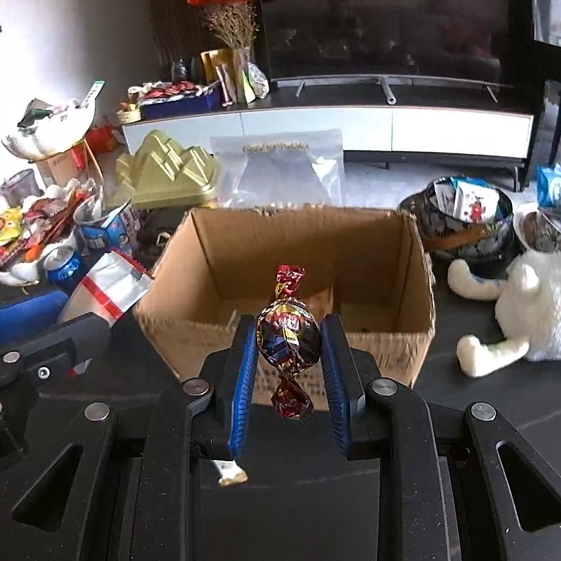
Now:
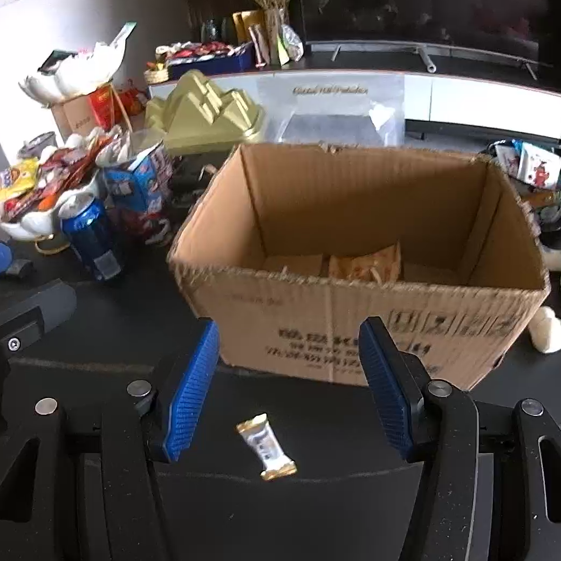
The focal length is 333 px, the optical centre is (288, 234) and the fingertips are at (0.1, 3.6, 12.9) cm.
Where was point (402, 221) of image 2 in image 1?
[335, 267]
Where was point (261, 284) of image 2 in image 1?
[200, 332]
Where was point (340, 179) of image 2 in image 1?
[275, 235]
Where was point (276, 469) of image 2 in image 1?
[230, 477]
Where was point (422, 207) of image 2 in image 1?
[348, 256]
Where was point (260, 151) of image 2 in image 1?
[208, 215]
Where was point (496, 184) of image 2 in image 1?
[409, 236]
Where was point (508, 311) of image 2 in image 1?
[398, 350]
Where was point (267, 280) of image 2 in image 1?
[204, 330]
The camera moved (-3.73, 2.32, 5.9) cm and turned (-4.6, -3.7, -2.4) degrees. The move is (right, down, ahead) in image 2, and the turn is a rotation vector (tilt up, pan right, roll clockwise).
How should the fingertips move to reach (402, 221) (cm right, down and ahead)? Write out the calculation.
In image 1: (335, 267)
Lens distortion: too large to triangulate
Depth by eye ≈ 30.9 cm
Right of the camera ≈ 11.0 cm
Down from the camera ≈ -1.2 cm
Offset = (right, down, depth) - fingertips = (11.0, -1.2, 30.9) - (0.1, 3.6, 12.9) = (10.9, -4.8, 18.0) cm
Between the fingers? no
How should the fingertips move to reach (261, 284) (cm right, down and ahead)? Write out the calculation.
In image 1: (200, 332)
Lens distortion: too large to triangulate
Depth by eye ≈ 18.5 cm
Right of the camera = (x - centre x) · depth / focal length = (261 - 288) · 18.5 / 333 = -1.5 cm
Down from the camera = (y - centre y) · depth / focal length = (284 - 234) · 18.5 / 333 = 2.8 cm
Offset = (right, down, depth) - fingertips = (-1.5, 2.8, 18.5) - (0.1, 3.6, 12.9) = (-1.6, -0.8, 5.6) cm
Between the fingers? no
